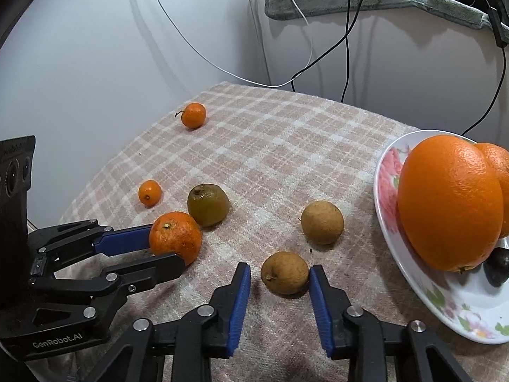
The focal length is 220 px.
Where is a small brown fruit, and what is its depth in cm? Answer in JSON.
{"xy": [284, 271], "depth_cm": 11.3}
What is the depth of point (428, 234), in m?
0.084
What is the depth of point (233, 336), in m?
0.071
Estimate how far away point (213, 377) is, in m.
0.097
